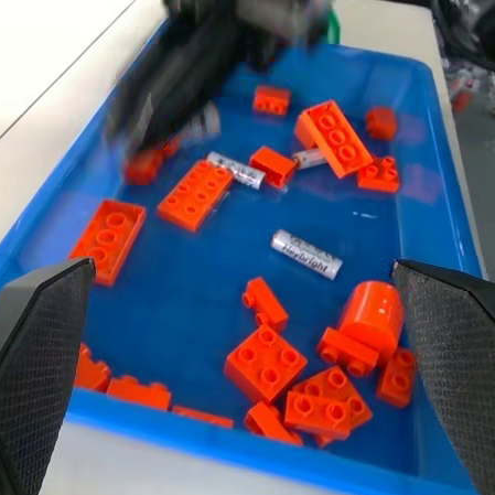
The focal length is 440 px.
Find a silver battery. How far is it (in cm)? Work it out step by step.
Location: (288, 244)
Edge pixels: (272, 237), (337, 270)
Size in pixels = √((337 - 272)² + (270 - 237)²) = 73 px
Physical size ≈ 4.5 cm
Distance from the camera = focal length · physical size / size in pixels = 440 · 4.5 / 73 = 27.1 cm
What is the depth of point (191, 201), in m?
0.295
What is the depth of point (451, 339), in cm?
7.7
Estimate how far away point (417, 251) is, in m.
0.263
